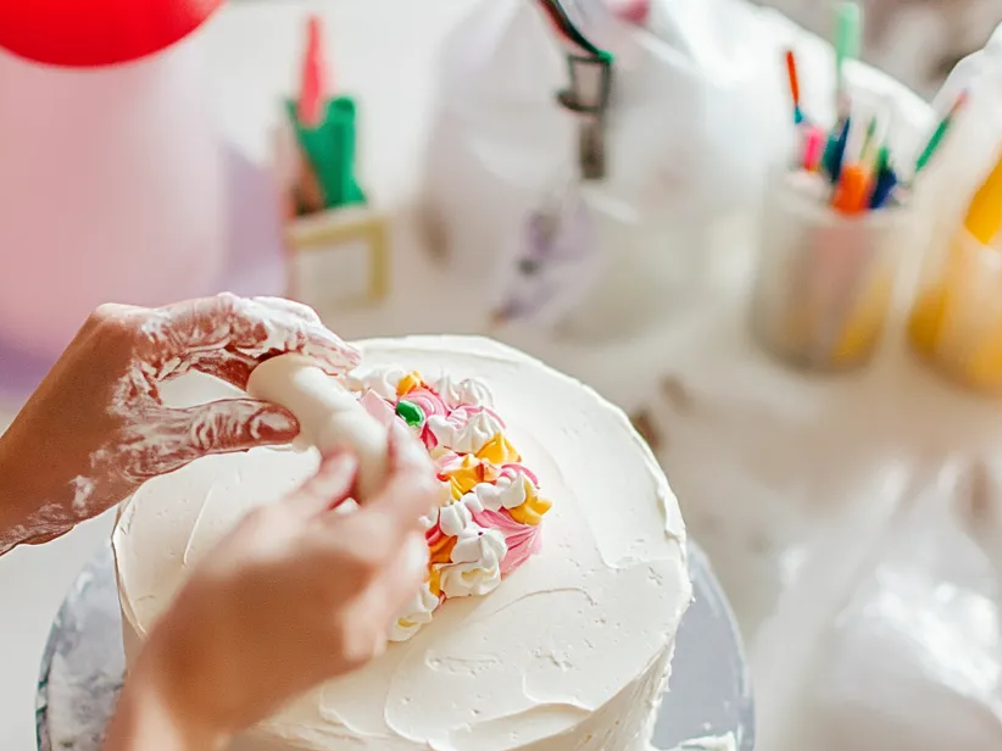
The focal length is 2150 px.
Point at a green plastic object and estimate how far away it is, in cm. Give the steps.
Location: (332, 151)
Edges: (324, 105), (344, 205)
Size in the image = √((344 − 324)² + (205 − 105)²) = 102 px
Real size ≈ 5.3 cm
Depth = focal length × real size / size in the image = 2150 × 5.3 / 102 = 111.7 cm
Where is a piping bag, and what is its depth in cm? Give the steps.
Location: (324, 415)
Edges: (265, 361), (385, 471)
Size in the image = √((385 − 265)² + (471 − 361)²) = 163 px
Real size ≈ 6.4 cm
Depth = focal length × real size / size in the image = 2150 × 6.4 / 163 = 84.4 cm
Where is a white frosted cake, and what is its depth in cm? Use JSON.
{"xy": [465, 652], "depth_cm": 87.8}
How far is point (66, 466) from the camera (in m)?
0.871
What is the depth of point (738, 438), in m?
1.162
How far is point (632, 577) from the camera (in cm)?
90.2
